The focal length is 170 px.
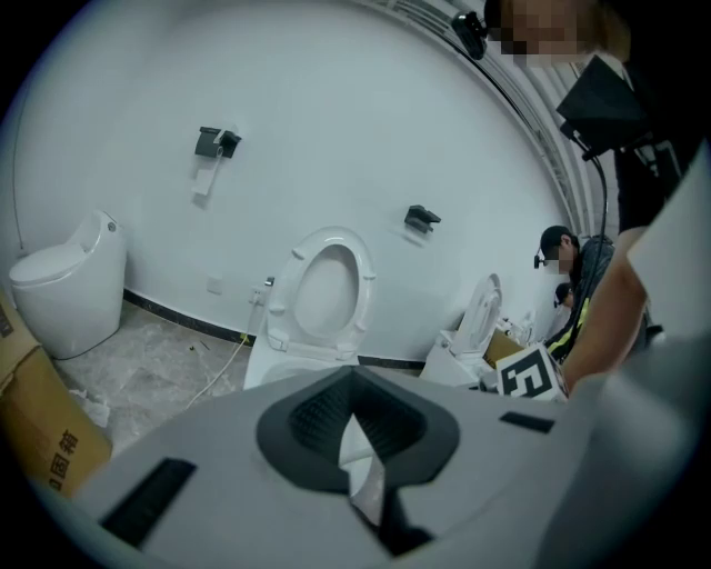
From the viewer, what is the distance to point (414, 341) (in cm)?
122.4

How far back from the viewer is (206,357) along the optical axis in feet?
2.272

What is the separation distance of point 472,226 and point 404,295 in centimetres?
72.8

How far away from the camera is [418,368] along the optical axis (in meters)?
1.336

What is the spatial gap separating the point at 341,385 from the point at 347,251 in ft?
1.679

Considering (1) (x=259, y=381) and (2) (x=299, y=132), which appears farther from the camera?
(2) (x=299, y=132)

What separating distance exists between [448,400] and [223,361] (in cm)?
107.4

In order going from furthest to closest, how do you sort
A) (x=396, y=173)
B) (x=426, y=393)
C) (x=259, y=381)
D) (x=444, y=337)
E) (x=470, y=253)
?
1. (x=470, y=253)
2. (x=444, y=337)
3. (x=396, y=173)
4. (x=259, y=381)
5. (x=426, y=393)

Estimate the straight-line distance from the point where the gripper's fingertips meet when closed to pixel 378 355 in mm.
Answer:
1175

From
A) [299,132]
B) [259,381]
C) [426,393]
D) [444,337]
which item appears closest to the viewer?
[426,393]

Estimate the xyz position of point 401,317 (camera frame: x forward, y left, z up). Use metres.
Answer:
(1.116, -0.324, -0.228)

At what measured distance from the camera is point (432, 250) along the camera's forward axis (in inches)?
40.10

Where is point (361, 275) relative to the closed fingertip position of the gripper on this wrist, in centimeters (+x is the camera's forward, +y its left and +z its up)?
(47.4, -1.7, 8.5)

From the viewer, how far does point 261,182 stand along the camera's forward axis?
0.678 meters

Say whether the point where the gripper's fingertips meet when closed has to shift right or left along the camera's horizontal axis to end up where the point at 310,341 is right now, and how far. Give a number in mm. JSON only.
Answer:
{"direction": "left", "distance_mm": 158}

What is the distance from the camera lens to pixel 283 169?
2.240 feet

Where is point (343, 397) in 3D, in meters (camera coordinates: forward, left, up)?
(0.093, 0.007, -0.070)

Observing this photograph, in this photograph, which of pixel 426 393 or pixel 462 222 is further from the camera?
pixel 462 222

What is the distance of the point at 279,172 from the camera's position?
2.242ft

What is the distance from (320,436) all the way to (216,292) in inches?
40.86

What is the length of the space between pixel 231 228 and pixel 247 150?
0.397 metres

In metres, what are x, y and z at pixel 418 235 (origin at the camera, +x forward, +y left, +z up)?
(0.960, -0.388, 0.299)

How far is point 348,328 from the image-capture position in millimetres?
581

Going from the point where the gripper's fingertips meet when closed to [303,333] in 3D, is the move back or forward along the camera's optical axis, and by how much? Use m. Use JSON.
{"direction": "forward", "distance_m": 0.425}

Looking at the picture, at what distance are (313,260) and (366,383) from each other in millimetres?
496

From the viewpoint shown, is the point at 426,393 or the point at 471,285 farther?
the point at 471,285

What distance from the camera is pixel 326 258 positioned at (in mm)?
584
